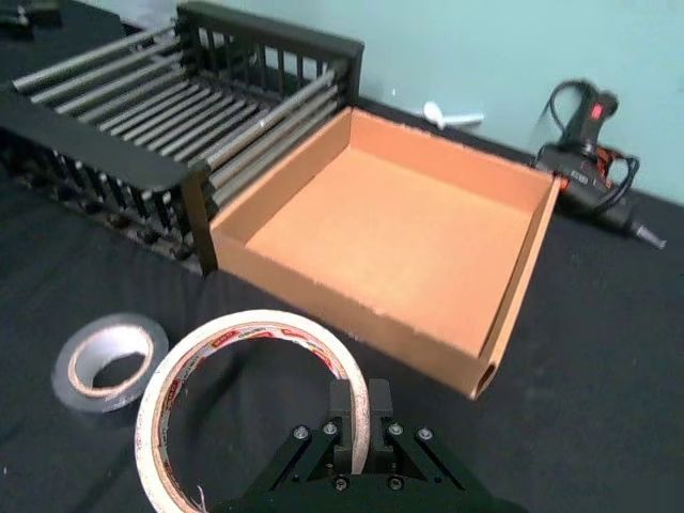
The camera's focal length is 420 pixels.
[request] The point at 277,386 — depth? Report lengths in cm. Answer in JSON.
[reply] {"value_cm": 24.8}
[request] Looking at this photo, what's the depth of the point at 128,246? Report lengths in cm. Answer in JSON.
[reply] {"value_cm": 31.8}
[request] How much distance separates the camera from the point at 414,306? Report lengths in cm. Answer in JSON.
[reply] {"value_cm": 29.3}
